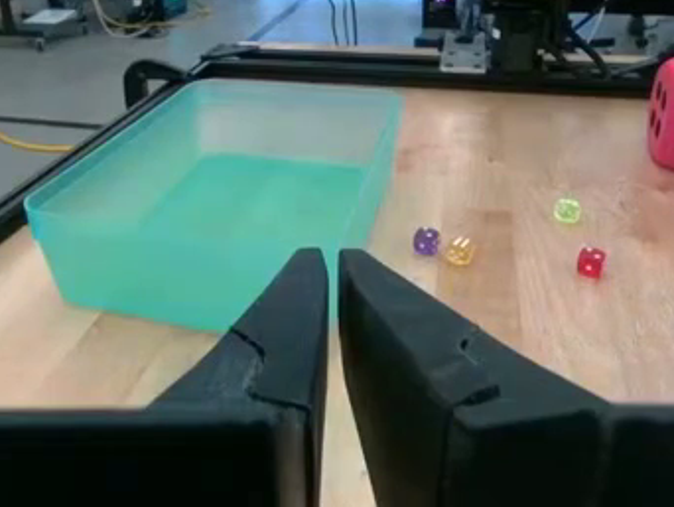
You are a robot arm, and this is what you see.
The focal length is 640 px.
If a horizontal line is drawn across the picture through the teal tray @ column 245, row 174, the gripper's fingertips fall below it.
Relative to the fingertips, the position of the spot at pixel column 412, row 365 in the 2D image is lower.
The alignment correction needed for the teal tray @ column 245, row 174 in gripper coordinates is 3.2 centimetres left and 14.2 centimetres down.
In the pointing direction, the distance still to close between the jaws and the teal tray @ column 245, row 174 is 41.0 centimetres.
